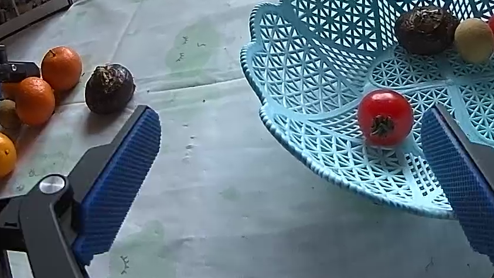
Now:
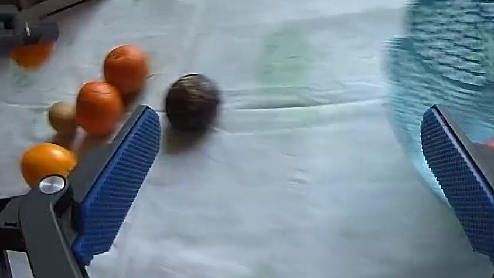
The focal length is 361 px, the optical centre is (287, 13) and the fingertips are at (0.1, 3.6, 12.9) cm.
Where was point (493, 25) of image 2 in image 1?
out of view
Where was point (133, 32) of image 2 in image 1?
[74, 41]
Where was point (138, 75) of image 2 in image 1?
[72, 73]
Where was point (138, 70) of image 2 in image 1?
[72, 68]
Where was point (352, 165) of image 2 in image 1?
[240, 132]
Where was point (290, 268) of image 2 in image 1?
[177, 227]
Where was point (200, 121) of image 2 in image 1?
[114, 104]
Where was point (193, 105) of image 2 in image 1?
[106, 89]
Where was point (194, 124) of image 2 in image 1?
[110, 108]
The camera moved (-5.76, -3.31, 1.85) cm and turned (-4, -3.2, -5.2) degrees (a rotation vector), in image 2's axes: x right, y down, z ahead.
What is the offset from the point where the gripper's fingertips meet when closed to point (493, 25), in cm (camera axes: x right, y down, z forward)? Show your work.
Same point in image 1: out of view, so can't triangulate
Estimated depth ~ 22.6 cm
Right of the camera ~ 14.6 cm
Down from the camera ~ 0.9 cm
From the fingertips = (right, down, depth) - fingertips = (14.6, 0.9, 22.6) - (0.1, 3.6, 12.9) = (14.5, -2.7, 9.7) cm
If I closed now, would that point be between the fingertips? no
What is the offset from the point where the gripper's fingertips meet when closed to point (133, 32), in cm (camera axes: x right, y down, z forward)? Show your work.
Same point in image 1: (74, 41)
Lens distortion: significant, but it mostly cancels in the depth
Corrected for the turn = (74, 41) rotated by (4, 3.2, 5.2) degrees = (100, -3)
Shift in y = -3 - 32 = -35 px
Pixels from centre = -3 - 13 = -16 px
Depth = (focal length * move down - pixels from centre * move ahead) / shift = (361 * (-3.31) - (-16) * 1.85) / (-35) = (-1194.91 - (-29.6)) / (-35) = -1165.31 / (-35) = 33.3 cm
Right of the camera ~ -15.1 cm
Down from the camera ~ 1.9 cm
From the fingertips = (right, down, depth) - fingertips = (-15.1, 1.9, 33.3) - (0.1, 3.6, 12.9) = (-15.2, -1.7, 20.4) cm
If I closed now, would that point be between the fingertips? no
